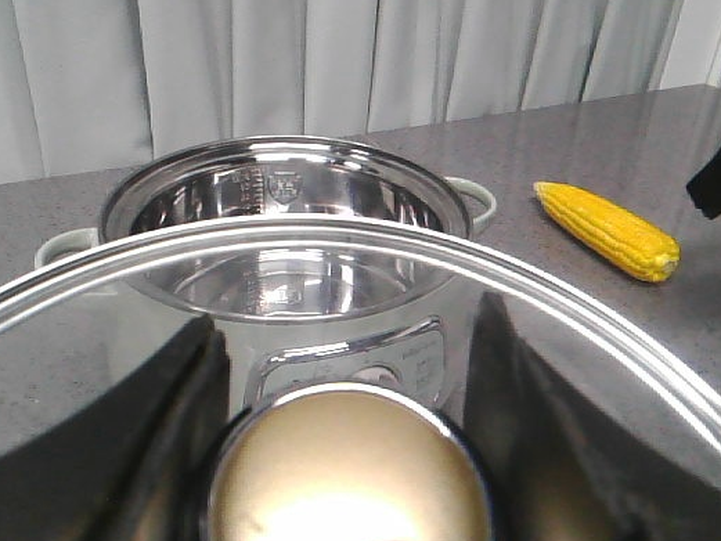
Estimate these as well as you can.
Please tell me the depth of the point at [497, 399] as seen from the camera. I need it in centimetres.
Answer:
Looks like 11.2 cm.
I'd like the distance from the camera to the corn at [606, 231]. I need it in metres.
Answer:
0.641 m or so.
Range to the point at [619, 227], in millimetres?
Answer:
636 mm from the camera.
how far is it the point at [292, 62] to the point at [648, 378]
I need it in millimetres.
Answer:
Best guess: 725 mm.
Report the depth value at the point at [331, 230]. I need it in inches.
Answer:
The camera is 7.5 in from the point at [331, 230].
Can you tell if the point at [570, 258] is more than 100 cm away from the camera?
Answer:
no
